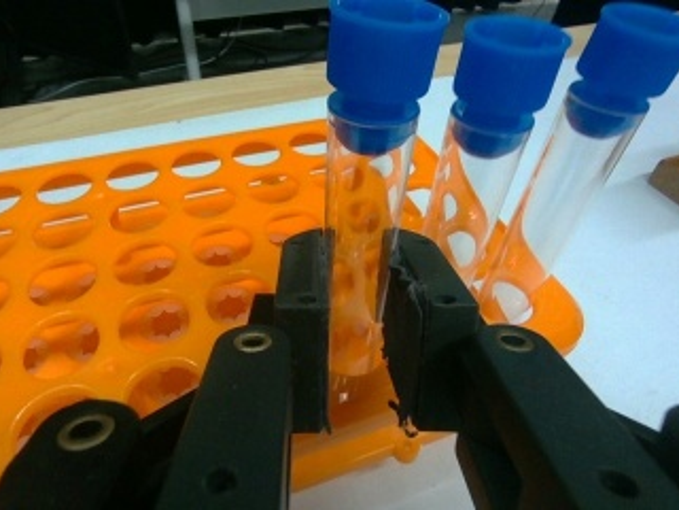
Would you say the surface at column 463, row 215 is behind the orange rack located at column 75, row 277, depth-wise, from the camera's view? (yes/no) No
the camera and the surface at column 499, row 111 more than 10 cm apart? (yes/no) No
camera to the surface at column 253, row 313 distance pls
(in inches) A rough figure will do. That's 3 in.
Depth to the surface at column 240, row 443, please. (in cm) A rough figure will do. Estimated at 5 cm.
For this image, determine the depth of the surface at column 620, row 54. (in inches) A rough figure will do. That's 3 in.
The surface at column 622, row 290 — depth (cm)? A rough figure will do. 20 cm.
